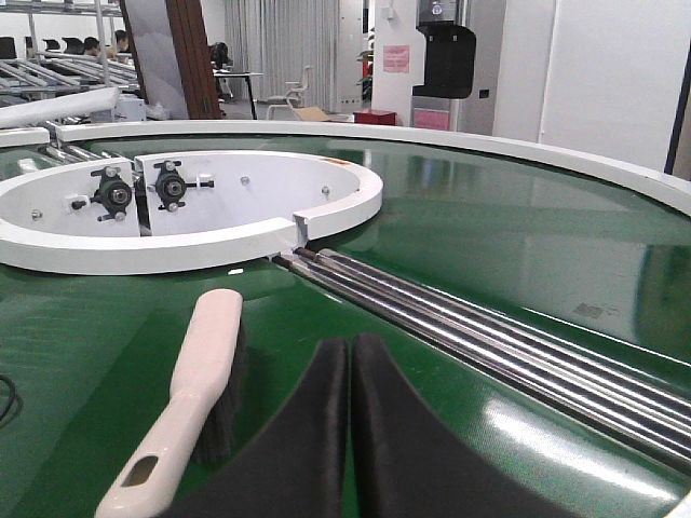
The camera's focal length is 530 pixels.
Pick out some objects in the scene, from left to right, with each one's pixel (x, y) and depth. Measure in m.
black valve knob: [170, 187]; 1.097 m
silver metal rod: [571, 359]; 0.463 m
silver metal rod: [649, 433]; 0.374 m

